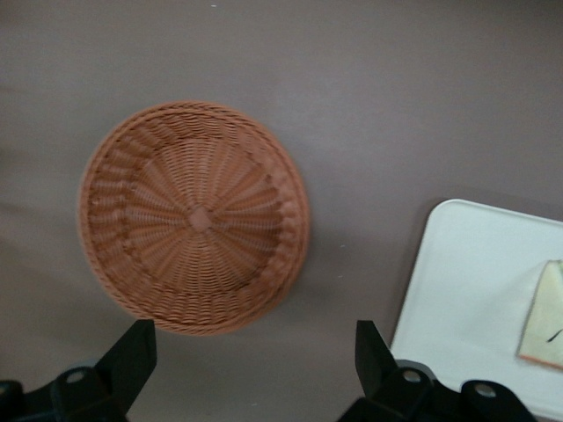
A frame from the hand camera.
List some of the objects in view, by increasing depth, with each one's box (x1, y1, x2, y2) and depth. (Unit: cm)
- brown wicker basket: [79, 102, 310, 335], 46.1 cm
- white plastic tray: [391, 200, 563, 419], 46.4 cm

